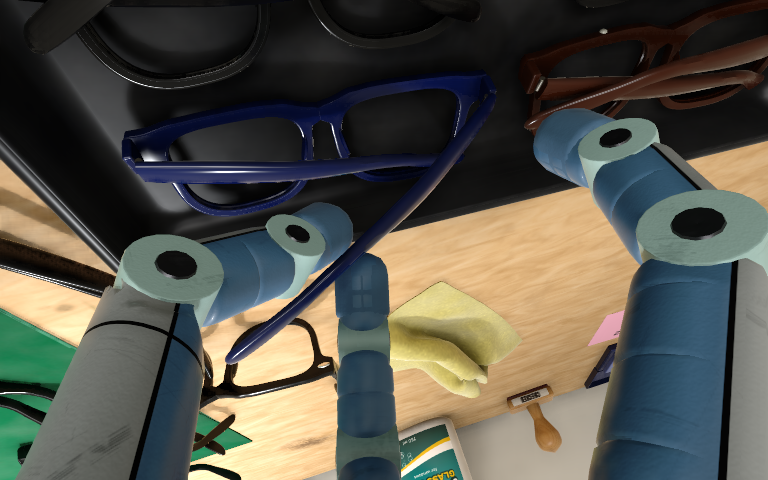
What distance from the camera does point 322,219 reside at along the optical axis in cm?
11.6

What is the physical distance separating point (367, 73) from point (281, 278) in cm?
10.0

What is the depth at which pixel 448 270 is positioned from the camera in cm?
28.8

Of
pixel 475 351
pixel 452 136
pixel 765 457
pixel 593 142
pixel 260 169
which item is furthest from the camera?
pixel 475 351

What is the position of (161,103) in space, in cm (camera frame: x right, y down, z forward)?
(-8.1, -5.0, 15.0)

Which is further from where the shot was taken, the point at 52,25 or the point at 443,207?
the point at 443,207

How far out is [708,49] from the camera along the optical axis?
0.640ft

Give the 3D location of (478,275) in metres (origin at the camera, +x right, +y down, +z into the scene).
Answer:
(0.069, 0.026, 0.303)

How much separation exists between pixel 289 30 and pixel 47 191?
0.319 feet

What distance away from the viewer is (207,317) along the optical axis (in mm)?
84

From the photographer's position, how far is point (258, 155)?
0.580 feet

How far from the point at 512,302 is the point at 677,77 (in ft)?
0.72

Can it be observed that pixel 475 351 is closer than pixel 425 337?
No

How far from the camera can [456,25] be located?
0.512 ft

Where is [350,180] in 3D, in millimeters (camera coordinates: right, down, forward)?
(-16, -29, 199)

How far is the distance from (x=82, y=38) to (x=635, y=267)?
0.40 m

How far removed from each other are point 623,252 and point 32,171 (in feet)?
1.20

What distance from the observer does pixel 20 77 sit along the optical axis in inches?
4.99

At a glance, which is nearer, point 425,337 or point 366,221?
point 366,221

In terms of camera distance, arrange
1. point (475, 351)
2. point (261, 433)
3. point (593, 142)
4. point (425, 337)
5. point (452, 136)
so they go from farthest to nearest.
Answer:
point (261, 433), point (475, 351), point (425, 337), point (452, 136), point (593, 142)

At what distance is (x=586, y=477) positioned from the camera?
57.6 cm

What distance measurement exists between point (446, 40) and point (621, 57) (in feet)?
0.29

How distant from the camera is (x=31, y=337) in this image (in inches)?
9.02
